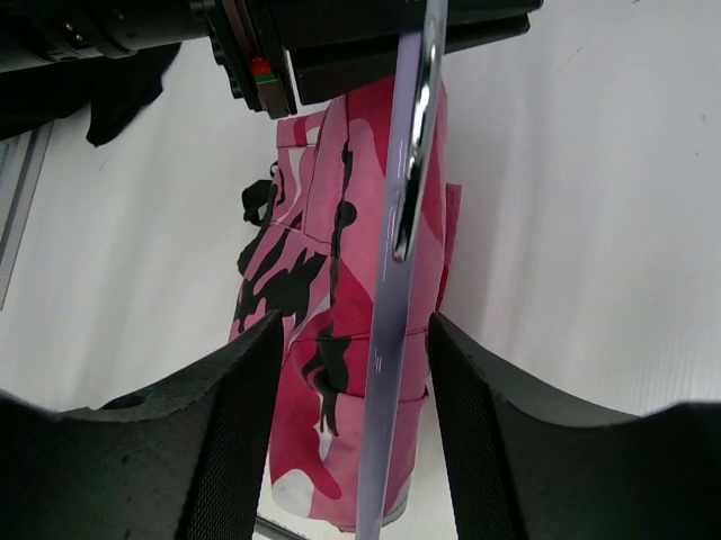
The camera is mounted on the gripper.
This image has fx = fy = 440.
Tell me the distance from the viewpoint to point column 154, row 181.
=> Looking through the camera, point column 154, row 181 is about 54.1 cm away.
Tell me the distance from the viewpoint to point column 250, row 485.
=> Looking through the camera, point column 250, row 485 is about 10.8 cm away.
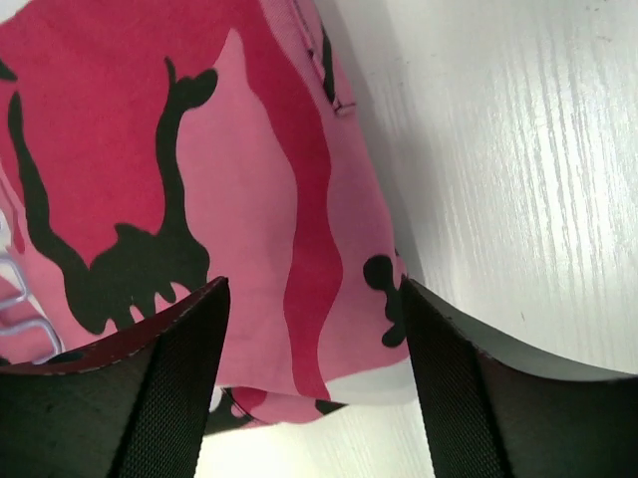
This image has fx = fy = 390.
Tell me the distance from the viewpoint to point column 576, row 282.
=> Looking through the camera, point column 576, row 282 is about 18.0 cm away.
Tell me the distance from the viewpoint to point column 370, row 361.
=> Looking through the camera, point column 370, row 361 is about 18.0 cm away.
